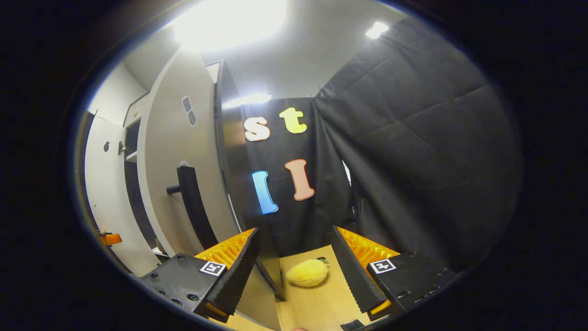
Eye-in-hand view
Point to the yellow plush toy. It may not be in the frame, in which case answer "N/A". column 308, row 272
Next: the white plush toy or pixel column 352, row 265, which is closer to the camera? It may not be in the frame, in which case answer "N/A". N/A
Please tell me the depth of pixel column 278, row 168 as seen from the camera. Report lengths in mm. No need to be exact. Number only. 1052
Out of pixel column 296, row 106 and the black cloth wall seen at column 413, row 161, which is closer in? It may not be in the frame, in which case answer "N/A". black cloth wall seen at column 413, row 161
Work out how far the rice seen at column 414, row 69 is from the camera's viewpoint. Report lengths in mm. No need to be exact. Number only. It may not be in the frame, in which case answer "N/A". N/A
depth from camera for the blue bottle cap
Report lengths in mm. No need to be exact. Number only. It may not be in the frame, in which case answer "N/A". N/A
